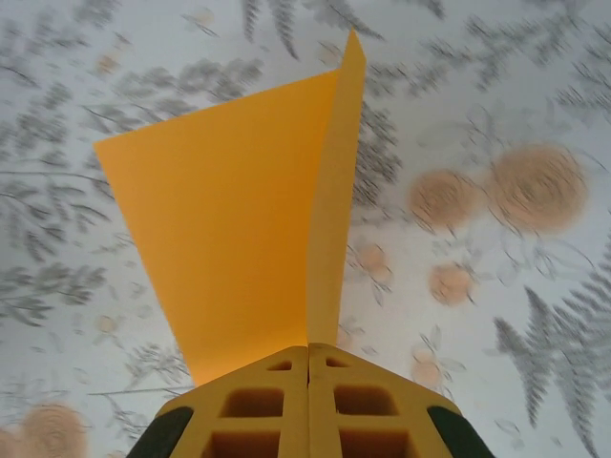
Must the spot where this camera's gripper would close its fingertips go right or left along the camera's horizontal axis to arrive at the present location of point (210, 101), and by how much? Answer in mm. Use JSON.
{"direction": "left", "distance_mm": 52}

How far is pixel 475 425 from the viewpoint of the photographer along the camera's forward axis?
0.564 feet

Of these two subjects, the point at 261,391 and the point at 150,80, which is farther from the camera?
the point at 150,80

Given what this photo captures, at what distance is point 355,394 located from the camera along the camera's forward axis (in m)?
0.072

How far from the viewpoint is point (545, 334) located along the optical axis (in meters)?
0.167

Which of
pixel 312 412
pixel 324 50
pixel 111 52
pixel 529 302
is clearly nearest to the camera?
pixel 312 412

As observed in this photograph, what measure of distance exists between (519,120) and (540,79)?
0.020 metres

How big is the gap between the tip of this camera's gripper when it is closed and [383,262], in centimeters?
9.7

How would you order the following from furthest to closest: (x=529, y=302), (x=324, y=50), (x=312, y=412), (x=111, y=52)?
1. (x=111, y=52)
2. (x=324, y=50)
3. (x=529, y=302)
4. (x=312, y=412)

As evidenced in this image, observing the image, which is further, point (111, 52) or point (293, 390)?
point (111, 52)

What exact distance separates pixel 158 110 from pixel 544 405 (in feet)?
0.788

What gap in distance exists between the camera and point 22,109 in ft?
0.737

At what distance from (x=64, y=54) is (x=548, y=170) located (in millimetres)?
268

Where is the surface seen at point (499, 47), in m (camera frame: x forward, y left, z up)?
(0.173, -0.090, 0.084)

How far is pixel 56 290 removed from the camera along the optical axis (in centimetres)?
21.8

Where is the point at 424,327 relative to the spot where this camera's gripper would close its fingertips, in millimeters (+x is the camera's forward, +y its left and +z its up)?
(84, -55, -13)

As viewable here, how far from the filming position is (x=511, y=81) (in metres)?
0.171

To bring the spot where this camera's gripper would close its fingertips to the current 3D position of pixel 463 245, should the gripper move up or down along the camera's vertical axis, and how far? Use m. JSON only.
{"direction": "up", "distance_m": 0.026}

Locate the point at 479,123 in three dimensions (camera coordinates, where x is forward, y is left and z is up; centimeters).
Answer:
(17.4, -8.1, 4.9)

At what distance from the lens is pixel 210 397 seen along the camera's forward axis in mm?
67

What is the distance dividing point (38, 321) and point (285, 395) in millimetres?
218

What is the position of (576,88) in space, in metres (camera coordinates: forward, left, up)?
(0.166, -0.120, 0.062)

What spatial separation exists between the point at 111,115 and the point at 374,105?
14.7 centimetres

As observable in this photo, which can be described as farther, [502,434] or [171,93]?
[171,93]

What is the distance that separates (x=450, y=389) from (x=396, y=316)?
0.041 metres

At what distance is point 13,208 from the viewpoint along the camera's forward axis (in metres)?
0.225

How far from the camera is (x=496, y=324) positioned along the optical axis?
171mm
